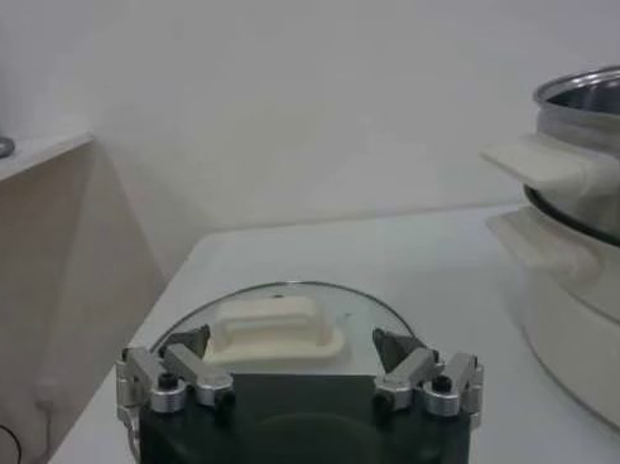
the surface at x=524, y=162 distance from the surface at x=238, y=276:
39.7 cm
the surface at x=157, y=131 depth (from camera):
67.6 cm
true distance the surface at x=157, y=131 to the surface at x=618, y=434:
67.5 cm
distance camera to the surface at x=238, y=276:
57.5 cm
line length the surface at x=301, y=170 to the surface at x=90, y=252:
44.6 cm
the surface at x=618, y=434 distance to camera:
31.2 cm
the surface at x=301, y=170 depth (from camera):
68.7 cm
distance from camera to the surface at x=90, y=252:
77.7 cm
